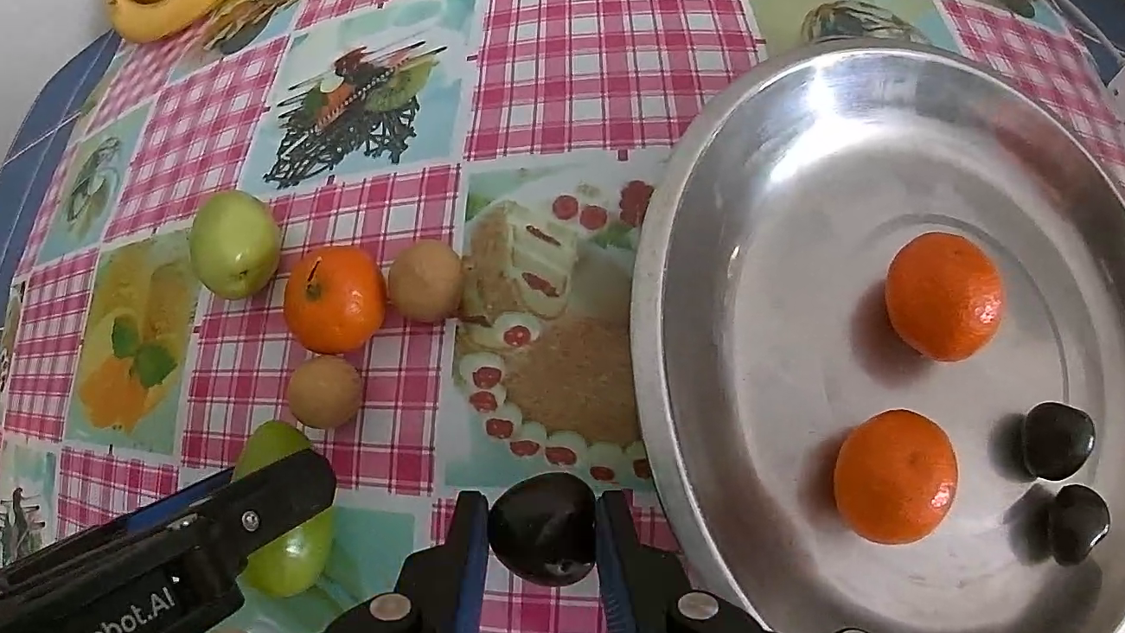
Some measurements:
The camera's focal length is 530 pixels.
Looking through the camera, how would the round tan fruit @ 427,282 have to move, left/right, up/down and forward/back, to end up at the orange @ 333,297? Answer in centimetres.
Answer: 3.1 centimeters to the left, 0.4 centimeters down and 0.3 centimeters back
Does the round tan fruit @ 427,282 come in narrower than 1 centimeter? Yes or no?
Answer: No
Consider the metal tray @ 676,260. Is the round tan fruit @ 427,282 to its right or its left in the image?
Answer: Left
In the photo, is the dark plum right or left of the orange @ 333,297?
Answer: Right
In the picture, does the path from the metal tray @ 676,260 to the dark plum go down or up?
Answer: Down
